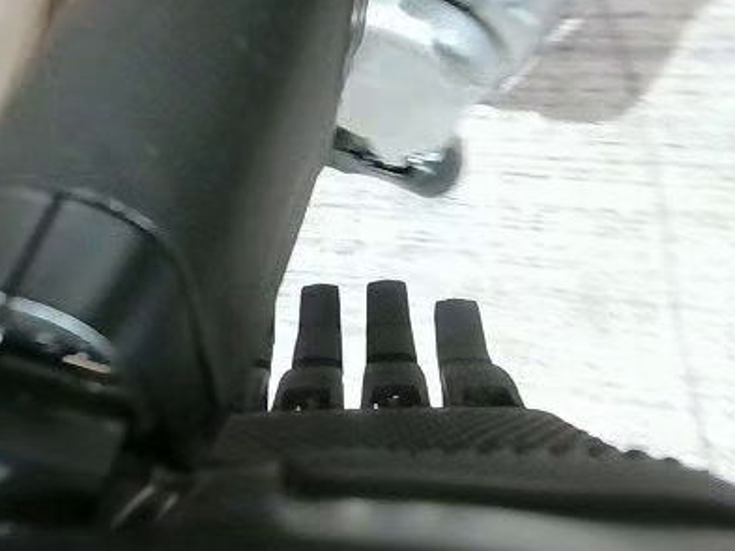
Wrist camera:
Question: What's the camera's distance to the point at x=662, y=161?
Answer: About 56.3 cm.

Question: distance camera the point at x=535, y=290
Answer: About 56.2 cm.

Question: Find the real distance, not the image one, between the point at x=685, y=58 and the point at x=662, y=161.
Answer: About 9.9 cm.

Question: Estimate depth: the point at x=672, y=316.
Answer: About 55.5 cm.

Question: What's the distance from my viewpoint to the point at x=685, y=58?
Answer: About 56.4 cm.

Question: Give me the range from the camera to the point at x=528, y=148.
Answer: About 57.2 cm.

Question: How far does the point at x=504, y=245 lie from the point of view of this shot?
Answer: About 56.5 cm.

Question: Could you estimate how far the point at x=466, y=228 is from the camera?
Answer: About 56.7 cm.

